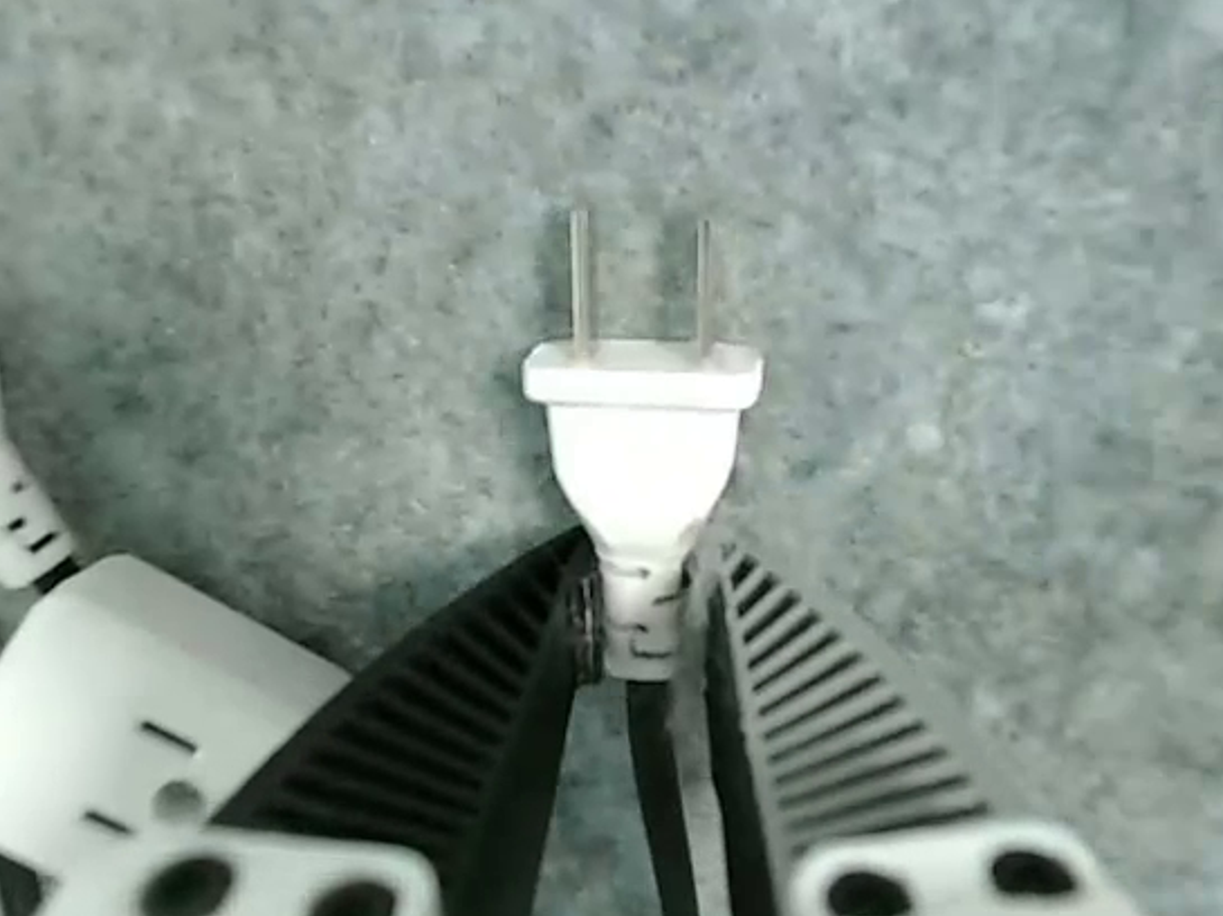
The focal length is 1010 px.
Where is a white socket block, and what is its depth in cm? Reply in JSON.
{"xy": [81, 737], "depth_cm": 11.9}
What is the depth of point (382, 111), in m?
0.12
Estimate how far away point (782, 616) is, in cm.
10.7
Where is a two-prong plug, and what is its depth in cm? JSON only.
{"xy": [636, 432], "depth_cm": 11.5}
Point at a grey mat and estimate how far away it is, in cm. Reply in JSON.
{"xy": [1024, 140], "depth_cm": 11.4}
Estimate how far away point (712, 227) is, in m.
0.12
